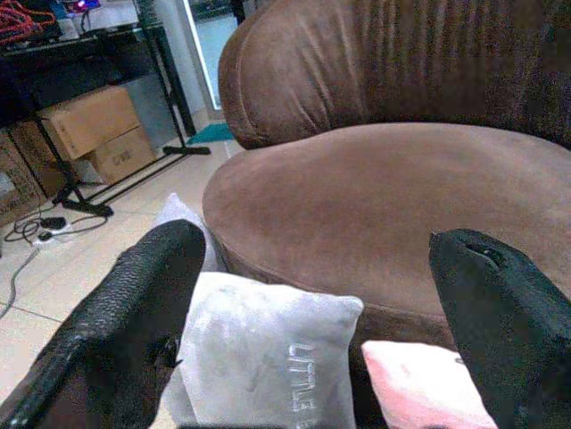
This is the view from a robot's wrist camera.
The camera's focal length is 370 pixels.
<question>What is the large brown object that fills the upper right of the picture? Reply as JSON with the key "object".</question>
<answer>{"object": "sofa"}</answer>
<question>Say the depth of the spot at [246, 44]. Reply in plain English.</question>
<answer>Close to 74.8 centimeters.</answer>
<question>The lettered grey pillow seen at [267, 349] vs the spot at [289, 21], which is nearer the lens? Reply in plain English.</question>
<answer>That's the lettered grey pillow seen at [267, 349].</answer>
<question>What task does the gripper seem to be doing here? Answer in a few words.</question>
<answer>Handling cushions</answer>
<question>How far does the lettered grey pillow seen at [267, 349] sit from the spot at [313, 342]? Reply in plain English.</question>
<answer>It's about 4.5 centimeters.</answer>
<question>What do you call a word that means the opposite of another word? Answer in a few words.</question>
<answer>An antonym</answer>
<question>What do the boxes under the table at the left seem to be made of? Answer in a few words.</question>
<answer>Cardboard</answer>
